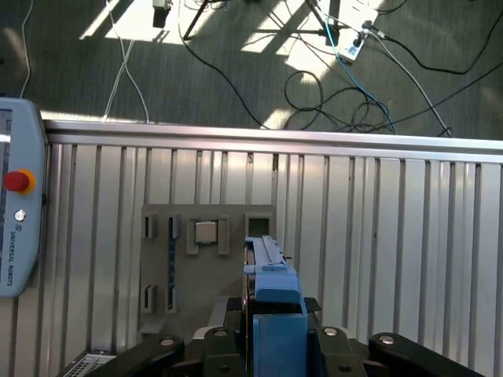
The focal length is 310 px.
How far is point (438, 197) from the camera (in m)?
0.488
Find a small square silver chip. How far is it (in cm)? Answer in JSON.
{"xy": [206, 231], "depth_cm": 47.0}
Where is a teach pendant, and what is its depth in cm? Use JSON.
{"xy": [20, 205], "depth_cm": 45.5}
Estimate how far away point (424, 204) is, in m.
0.488
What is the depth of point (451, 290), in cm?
48.5
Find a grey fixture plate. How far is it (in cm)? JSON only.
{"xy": [206, 259], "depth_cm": 47.7}
